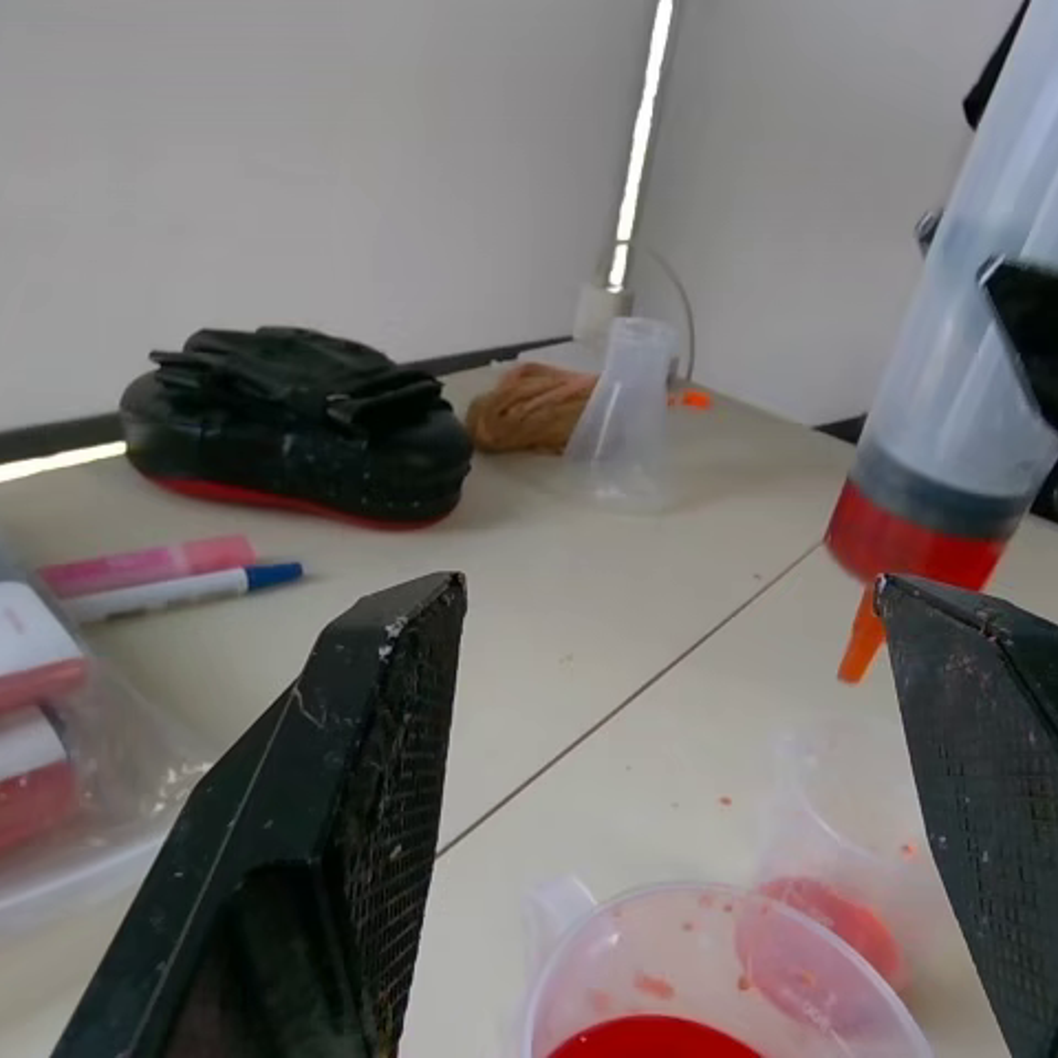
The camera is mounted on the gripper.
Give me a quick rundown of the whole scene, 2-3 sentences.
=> A gripper with two black textured jaws is over a pale tabletop, with a large syringe holding red liquid at the right and plastic cups with red liquid below. Behind are a black padded item with a red edge, a brown bundle and an empty conical flask, against plain grey-white walls with a light strip in the corner. Two markers and a clear plastic bag with white-and-red items are on the left.
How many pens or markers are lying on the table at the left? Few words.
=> Two, side by side
What's the real length of the thing at pixel x=300, y=411, longest dimension in mm? A rough figure will do.
=> Approx. 222 mm.
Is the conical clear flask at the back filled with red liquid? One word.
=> No
